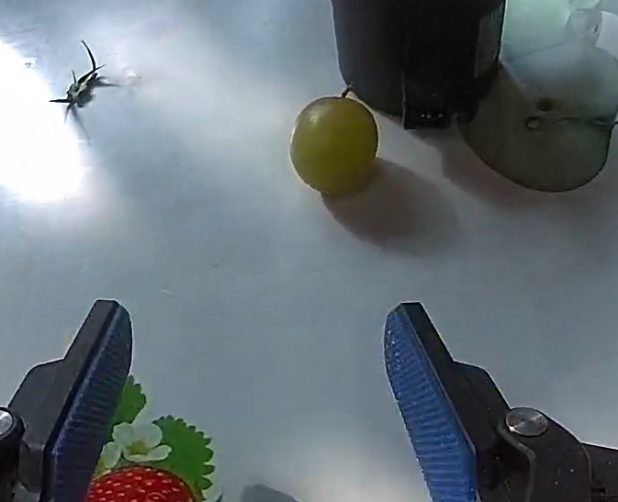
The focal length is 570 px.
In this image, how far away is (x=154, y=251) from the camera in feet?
0.55

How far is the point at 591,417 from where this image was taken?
127 millimetres

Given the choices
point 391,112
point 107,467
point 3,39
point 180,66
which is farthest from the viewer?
point 3,39

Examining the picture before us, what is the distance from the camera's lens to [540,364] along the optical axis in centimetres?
13.6

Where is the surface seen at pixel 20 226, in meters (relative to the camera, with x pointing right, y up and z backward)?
(-0.099, 0.006, -0.177)

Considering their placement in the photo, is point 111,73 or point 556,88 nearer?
point 556,88

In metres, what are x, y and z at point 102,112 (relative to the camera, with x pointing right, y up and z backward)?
(-0.078, 0.051, -0.199)

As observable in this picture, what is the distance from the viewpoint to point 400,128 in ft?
0.59

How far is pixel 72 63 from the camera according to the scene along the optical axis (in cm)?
21.7

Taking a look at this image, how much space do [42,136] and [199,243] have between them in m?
0.09

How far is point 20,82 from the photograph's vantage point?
0.709ft

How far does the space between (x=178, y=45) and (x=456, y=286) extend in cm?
14.5

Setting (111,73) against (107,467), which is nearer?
(107,467)

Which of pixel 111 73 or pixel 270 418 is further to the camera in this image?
pixel 111 73

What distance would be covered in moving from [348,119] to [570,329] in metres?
0.08

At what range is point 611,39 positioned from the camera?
0.16m

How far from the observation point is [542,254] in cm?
15.0

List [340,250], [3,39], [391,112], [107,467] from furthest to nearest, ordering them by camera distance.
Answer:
1. [3,39]
2. [391,112]
3. [340,250]
4. [107,467]

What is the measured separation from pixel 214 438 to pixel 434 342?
0.210 ft

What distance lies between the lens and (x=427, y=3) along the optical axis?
0.14 m

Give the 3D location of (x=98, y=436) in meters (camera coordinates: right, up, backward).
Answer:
(-0.037, -0.035, -0.094)

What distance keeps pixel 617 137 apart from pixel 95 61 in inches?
7.91
